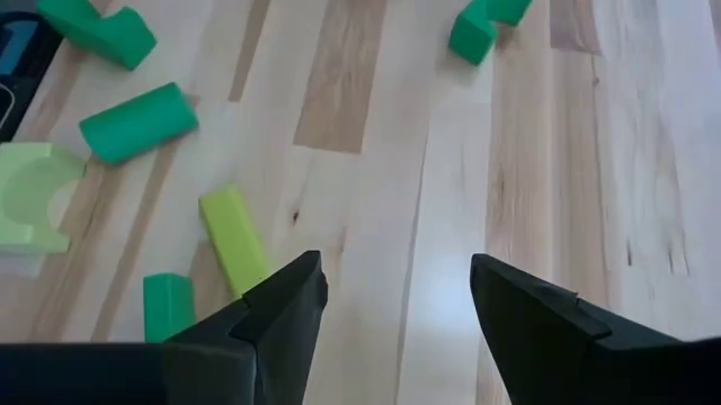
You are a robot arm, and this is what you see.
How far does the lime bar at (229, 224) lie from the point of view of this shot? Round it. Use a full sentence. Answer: The camera is separated from the lime bar at (229, 224) by 21 centimeters.
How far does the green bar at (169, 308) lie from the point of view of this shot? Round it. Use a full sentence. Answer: The camera is separated from the green bar at (169, 308) by 19 centimeters.
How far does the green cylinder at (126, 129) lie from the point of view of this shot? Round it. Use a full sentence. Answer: The camera is separated from the green cylinder at (126, 129) by 22 centimeters.
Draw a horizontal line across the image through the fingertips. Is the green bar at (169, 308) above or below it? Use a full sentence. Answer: The green bar at (169, 308) appears below the fingertips in the image.
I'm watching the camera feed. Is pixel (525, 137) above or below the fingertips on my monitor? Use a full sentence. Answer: In the image, pixel (525, 137) is above the fingertips.
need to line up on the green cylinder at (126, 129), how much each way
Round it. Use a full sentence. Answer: To line the gripper up with the green cylinder at (126, 129), it should move 16 centimeters left and 2 centimeters up.
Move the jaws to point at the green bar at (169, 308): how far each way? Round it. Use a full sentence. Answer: The alignment correction needed for the green bar at (169, 308) in the tool frame is 11 centimeters left and 6 centimeters down.
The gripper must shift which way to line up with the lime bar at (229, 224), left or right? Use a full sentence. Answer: To bring the tool in line with the lime bar at (229, 224), nudge it left.
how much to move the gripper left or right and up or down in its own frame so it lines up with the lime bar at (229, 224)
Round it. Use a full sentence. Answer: The sideways and vertical offset from the gripper's axis to the lime bar at (229, 224) is 9 centimeters left and 3 centimeters down.
